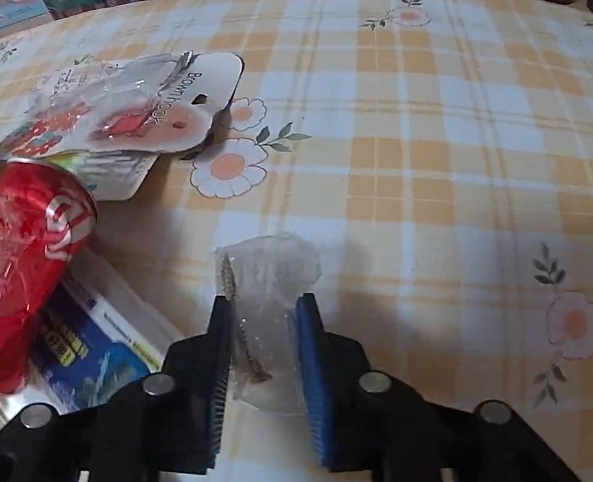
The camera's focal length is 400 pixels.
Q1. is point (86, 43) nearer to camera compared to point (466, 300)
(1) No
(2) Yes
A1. 1

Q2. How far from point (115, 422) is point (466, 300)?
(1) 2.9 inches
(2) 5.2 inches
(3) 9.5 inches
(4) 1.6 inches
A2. 2

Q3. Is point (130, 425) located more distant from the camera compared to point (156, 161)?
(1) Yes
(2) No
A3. 2

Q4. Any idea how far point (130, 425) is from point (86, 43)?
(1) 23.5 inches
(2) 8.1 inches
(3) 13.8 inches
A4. 3

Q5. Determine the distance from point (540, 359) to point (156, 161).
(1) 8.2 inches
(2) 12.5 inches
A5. 1

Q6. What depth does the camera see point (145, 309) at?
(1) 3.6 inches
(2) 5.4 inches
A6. 2

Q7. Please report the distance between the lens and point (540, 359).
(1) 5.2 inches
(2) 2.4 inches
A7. 1

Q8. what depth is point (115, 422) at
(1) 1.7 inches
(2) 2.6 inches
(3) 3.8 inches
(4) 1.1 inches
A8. 2

